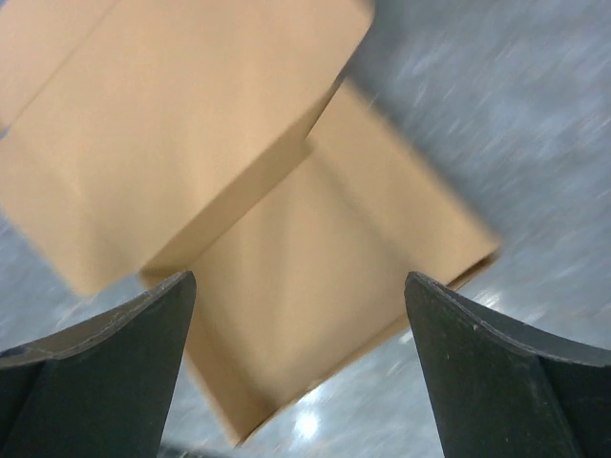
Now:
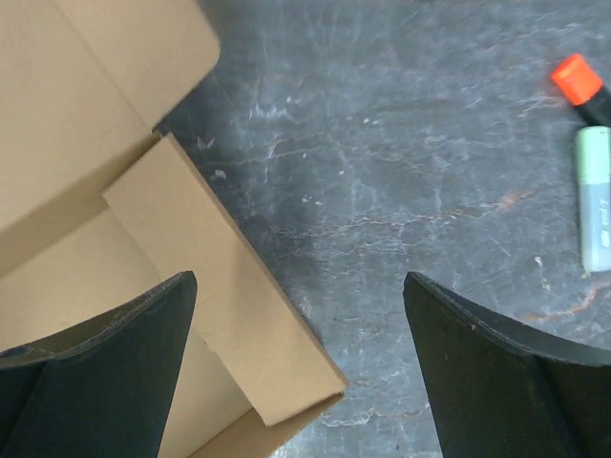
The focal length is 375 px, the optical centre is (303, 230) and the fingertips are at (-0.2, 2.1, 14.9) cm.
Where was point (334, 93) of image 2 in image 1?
[469, 38]
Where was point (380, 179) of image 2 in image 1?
[521, 100]
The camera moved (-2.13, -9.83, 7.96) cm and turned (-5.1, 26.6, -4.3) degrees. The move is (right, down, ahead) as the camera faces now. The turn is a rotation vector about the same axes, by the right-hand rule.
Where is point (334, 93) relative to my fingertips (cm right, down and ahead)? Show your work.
Match in image 1: (469, 38)
Lens distortion: small
With the camera's turn undone = (469, 38) rotated by (5.1, -26.6, 4.3) degrees = (302, 21)
Parallax in y = 21 - 93 = -72 px
Pixels from centre = 21 - 230 = -209 px
Depth = (focal length * move down - pixels from centre * move ahead) / parallax = (375 * (-9.83) - (-209) * 7.96) / (-72) = (-3686.25 - (-1663.64)) / (-72) = -2022.61 / (-72) = 28.1 cm
Right of the camera = (x - centre x) * depth / focal length = (334 - 303) * 28.1 / 375 = 2.3 cm
Down from the camera = (y - centre y) * depth / focal length = (93 - 230) * 28.1 / 375 = -10.3 cm
Offset = (right, down, depth) - fingertips = (2.3, -10.3, 28.1) - (-0.2, 2.1, 14.9) = (2.5, -12.4, 13.2) cm
Between the fingers? no
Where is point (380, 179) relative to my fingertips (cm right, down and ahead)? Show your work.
Match in image 1: (521, 100)
Lens distortion: small
With the camera's turn undone = (521, 100) rotated by (5.1, -26.6, 4.3) degrees = (339, 91)
Parallax in y = 91 - 179 = -88 px
Pixels from centre = 91 - 230 = -139 px
Depth = (focal length * move down - pixels from centre * move ahead) / parallax = (375 * (-9.83) - (-139) * 7.96) / (-88) = (-3686.25 - (-1106.44)) / (-88) = -2579.81 / (-88) = 29.3 cm
Right of the camera = (x - centre x) * depth / focal length = (380 - 303) * 29.3 / 375 = 6.0 cm
Down from the camera = (y - centre y) * depth / focal length = (179 - 230) * 29.3 / 375 = -4.0 cm
Offset = (right, down, depth) - fingertips = (6.0, -4.0, 29.3) - (-0.2, 2.1, 14.9) = (6.2, -6.1, 14.4) cm
Between the fingers? no
